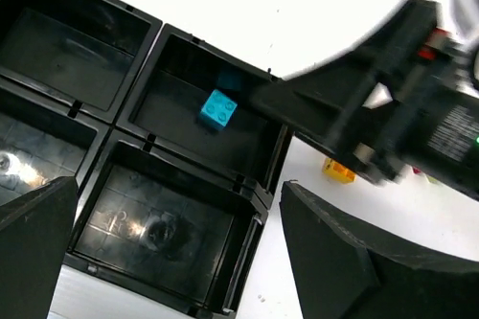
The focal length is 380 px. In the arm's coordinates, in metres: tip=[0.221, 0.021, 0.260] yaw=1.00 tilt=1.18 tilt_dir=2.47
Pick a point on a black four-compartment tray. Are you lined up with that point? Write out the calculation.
Black four-compartment tray: at (184, 68)
Going straight down, the gripper lands at: (126, 230)
Error right in the image ~ 0.051 m
Error up in the image ~ 0.174 m
Image right, in the arm's axes = (cos(yaw), sin(yaw)) = (cos(1.00), sin(1.00)) = (0.540, 0.841)
Image up, in the arm's axes = (-sin(yaw), cos(yaw)) = (-0.841, 0.540)
Move = error right * image right + error up * image up = 0.051 * (0.540, 0.841) + 0.174 * (-0.841, 0.540) = (-0.119, 0.137) m
New position = tip + move = (0.221, 0.021) + (-0.119, 0.137) = (0.102, 0.158) m
Length of the move = sqrt((-0.119)**2 + 0.137**2) = 0.181 m
Lined up (within 0.02 m)? 0.181 >= 0.02, so no
